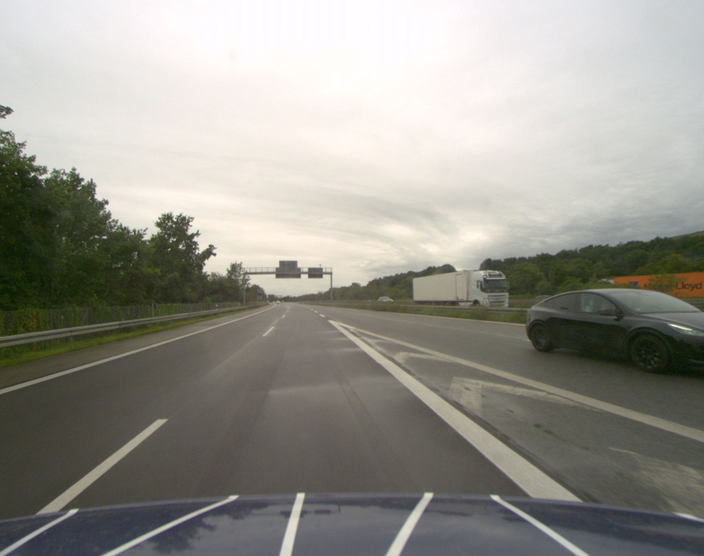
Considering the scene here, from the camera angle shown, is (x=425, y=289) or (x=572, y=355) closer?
(x=572, y=355)

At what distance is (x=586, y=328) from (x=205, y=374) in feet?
29.2

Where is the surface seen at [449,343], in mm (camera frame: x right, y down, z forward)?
(3050, 2177, 12734)

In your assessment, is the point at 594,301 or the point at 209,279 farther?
the point at 209,279

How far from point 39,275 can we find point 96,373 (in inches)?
469

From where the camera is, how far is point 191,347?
1341cm

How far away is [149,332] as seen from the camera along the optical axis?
1970 centimetres

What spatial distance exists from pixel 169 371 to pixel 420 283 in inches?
1700

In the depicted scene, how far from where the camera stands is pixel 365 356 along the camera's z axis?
402 inches

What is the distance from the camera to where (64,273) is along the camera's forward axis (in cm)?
1880

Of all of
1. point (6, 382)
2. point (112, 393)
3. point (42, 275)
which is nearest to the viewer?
point (112, 393)

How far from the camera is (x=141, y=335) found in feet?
59.6

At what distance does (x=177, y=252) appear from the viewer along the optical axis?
127 feet

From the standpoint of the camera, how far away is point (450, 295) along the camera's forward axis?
42.3 m

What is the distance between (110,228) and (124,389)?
62.2ft

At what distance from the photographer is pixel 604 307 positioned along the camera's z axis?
1073 cm

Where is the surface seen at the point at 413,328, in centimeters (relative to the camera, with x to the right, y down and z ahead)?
(280, 246, 1880)

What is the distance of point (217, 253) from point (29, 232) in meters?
27.6

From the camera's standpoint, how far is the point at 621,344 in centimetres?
912

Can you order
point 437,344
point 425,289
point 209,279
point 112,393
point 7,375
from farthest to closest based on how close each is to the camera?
point 209,279 → point 425,289 → point 437,344 → point 7,375 → point 112,393

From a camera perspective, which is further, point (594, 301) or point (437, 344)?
point (437, 344)

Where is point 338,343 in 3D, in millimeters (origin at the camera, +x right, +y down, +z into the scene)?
(-582, 2335, 13251)

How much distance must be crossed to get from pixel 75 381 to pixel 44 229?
12.5 m
